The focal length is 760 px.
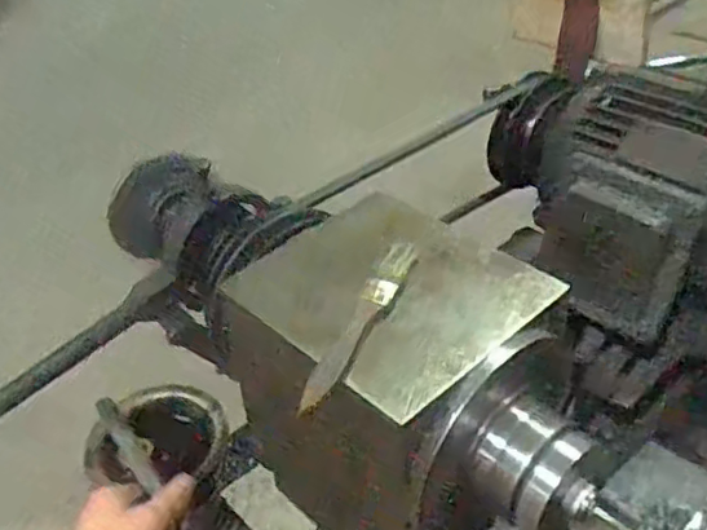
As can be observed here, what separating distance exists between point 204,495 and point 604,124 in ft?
1.71

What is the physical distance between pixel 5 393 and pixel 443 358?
34.8 centimetres

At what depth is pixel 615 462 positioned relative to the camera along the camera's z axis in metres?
0.70

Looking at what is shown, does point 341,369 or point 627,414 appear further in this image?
point 627,414

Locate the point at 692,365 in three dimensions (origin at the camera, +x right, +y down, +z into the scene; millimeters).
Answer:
(305, 90, 695)

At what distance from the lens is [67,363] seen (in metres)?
0.61

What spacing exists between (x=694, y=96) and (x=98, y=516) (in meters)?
0.62

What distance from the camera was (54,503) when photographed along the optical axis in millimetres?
677

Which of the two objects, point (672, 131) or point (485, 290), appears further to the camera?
point (672, 131)

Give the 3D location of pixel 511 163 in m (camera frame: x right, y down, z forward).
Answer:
(0.170, -0.109, 0.824)

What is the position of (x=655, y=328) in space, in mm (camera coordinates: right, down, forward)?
(257, 54, 655)

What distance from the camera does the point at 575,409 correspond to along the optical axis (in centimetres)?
70.2

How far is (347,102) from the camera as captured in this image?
5.886ft

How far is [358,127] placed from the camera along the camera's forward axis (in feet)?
5.80

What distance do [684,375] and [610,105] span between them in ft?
0.85

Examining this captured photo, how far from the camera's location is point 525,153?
0.81 m

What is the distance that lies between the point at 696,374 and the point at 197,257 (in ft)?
1.50

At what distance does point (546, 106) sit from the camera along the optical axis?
0.81 metres

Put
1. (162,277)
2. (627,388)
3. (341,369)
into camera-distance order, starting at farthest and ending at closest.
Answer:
(627,388) > (162,277) > (341,369)

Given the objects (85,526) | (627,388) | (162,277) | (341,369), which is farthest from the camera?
(627,388)

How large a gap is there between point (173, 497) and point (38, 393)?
0.483 ft

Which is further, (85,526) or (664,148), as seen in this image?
(664,148)

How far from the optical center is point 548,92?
810 millimetres
